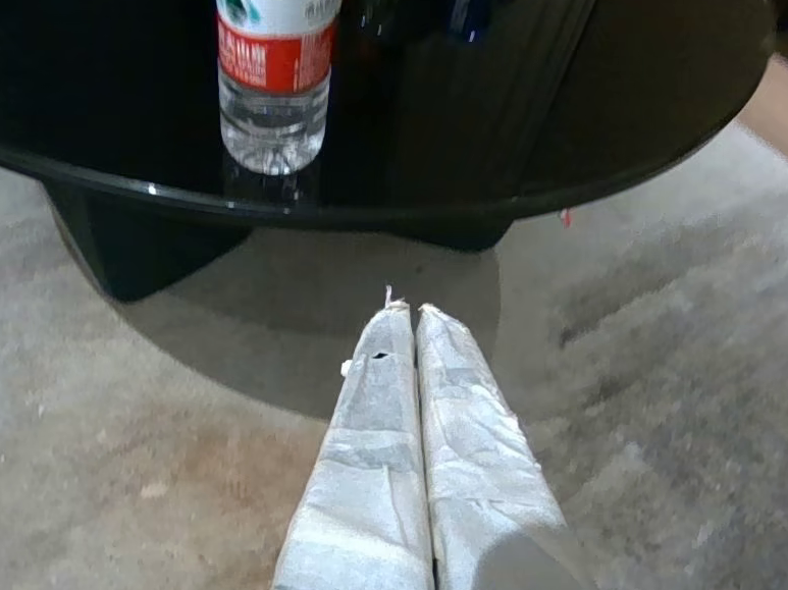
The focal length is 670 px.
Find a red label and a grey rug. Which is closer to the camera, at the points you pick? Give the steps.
Red label: at (273, 64), depth ≈ 35.5 cm
Grey rug: at (749, 368), depth ≈ 95.6 cm
Compare the depths: 35.5 < 95.6
Closer to the camera: red label
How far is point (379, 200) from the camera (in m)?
0.421
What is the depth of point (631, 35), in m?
0.583
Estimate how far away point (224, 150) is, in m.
0.431
